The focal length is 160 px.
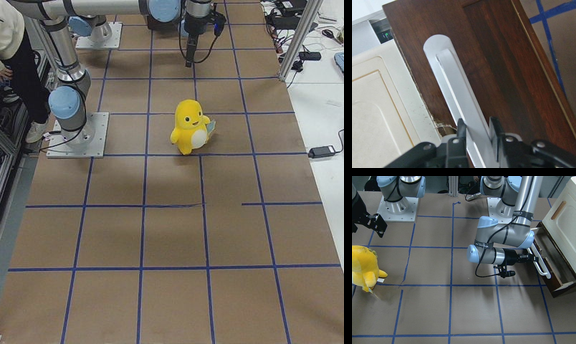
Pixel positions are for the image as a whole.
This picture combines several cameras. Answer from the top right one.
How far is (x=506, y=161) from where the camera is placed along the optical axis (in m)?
0.09

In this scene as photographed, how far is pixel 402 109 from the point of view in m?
0.24

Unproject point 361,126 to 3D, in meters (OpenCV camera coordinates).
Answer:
(-0.152, 0.063, 0.237)

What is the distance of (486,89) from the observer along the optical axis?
0.19 m

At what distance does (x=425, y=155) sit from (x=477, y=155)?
0.235 feet

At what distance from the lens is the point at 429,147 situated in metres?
0.10

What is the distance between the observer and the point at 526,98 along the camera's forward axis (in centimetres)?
25.7

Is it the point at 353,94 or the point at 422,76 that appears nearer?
the point at 422,76

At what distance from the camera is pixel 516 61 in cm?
25.9

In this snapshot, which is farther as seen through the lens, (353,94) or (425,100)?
(353,94)

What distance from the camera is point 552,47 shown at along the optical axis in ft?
0.80

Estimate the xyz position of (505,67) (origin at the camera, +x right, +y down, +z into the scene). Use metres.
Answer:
(0.060, -0.025, 0.256)

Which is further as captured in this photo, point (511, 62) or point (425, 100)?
point (511, 62)

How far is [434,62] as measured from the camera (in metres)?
0.16

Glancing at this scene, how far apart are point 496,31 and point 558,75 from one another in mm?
119

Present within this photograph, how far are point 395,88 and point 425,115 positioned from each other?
0.06m

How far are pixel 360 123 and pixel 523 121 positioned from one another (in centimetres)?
24.4
